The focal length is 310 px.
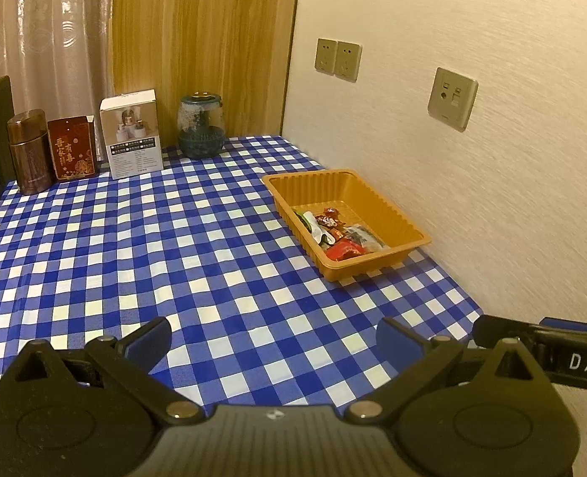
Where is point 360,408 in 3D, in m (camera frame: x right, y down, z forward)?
(0.015, 0.037, 0.060)

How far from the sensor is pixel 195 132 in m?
0.722

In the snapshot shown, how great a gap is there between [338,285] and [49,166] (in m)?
0.715

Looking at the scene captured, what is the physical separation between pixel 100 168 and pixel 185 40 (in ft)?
1.320

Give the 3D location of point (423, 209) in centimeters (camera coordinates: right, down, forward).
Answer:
(24.7, -5.4, 55.8)

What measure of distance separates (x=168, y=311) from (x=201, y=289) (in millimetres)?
59

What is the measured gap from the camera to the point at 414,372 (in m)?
0.073

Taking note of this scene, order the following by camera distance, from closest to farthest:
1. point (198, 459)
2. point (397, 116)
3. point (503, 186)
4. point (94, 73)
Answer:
1. point (198, 459)
2. point (503, 186)
3. point (397, 116)
4. point (94, 73)

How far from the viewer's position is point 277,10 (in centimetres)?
71.4

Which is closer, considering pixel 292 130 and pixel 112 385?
pixel 112 385

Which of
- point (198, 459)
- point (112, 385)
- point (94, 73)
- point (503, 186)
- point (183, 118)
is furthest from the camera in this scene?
point (94, 73)

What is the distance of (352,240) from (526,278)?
12.21 inches

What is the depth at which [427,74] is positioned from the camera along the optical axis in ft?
1.538

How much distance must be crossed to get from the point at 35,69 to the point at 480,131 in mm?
1779

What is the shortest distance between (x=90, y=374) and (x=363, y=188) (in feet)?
1.996

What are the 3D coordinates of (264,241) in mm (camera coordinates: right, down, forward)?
(-50, 4, 542)

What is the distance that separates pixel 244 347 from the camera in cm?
36.9

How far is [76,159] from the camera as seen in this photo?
1.987 feet

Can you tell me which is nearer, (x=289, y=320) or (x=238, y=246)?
(x=289, y=320)

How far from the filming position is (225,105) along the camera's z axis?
82.9cm

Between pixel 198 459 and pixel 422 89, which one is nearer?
pixel 198 459

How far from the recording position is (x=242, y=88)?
0.820 m

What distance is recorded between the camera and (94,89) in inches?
48.30
